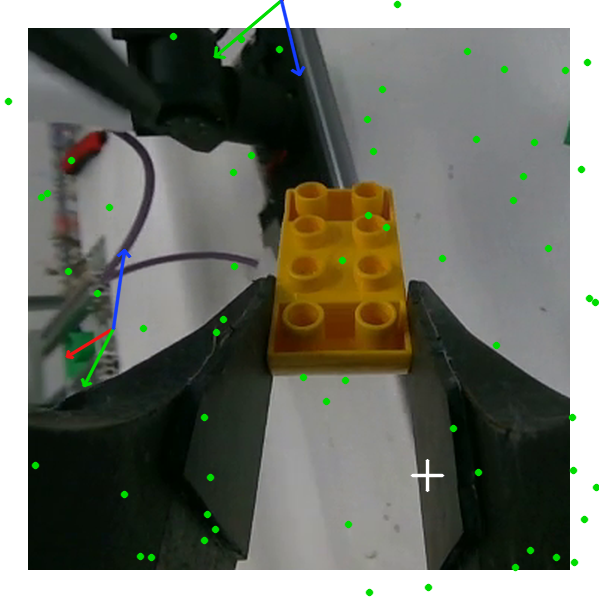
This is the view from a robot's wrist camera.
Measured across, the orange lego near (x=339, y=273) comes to 3.1 cm.
